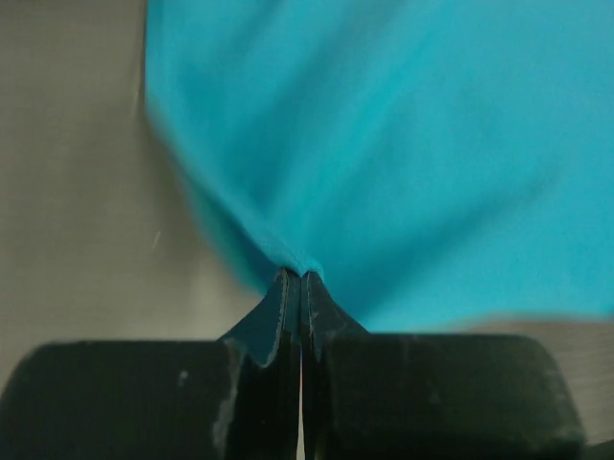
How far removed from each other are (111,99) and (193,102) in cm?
6.5

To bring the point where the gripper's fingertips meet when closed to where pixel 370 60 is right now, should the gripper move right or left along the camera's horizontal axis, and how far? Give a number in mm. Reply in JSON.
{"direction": "right", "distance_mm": 52}

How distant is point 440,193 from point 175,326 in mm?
236

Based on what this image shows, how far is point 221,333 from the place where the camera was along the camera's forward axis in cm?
30.5

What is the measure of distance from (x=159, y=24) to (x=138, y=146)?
0.092 meters

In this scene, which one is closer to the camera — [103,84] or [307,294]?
[307,294]

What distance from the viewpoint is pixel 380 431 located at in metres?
0.029

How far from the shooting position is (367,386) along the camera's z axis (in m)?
0.031

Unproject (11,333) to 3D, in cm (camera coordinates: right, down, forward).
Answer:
(-19.7, 6.7, 24.7)

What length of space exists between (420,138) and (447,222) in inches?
2.84

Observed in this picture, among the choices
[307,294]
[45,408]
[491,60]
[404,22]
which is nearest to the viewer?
[45,408]

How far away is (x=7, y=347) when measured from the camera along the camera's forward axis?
245mm

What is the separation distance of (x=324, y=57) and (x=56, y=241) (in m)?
0.235

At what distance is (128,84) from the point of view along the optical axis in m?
0.291

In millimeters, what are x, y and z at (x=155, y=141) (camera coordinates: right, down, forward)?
(-120, -72, 297)

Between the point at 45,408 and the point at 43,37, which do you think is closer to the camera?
the point at 45,408

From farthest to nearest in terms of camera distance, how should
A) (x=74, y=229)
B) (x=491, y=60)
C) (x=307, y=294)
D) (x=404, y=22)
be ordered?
(x=491, y=60)
(x=404, y=22)
(x=74, y=229)
(x=307, y=294)

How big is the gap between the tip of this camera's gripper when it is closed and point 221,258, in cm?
17.5

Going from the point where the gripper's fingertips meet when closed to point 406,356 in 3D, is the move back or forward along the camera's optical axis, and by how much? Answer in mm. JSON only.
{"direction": "back", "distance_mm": 116}

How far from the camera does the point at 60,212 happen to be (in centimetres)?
26.5

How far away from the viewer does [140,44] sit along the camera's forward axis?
0.976 ft

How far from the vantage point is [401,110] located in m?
0.302

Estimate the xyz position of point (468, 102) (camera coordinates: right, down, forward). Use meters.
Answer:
(0.138, -0.112, 0.321)

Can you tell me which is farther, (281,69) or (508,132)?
(508,132)

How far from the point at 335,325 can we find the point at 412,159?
241 millimetres

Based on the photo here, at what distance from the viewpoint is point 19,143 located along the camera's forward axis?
0.845 feet

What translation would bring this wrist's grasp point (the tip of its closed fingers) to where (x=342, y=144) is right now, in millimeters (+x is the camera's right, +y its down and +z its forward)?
(30, -84, 134)
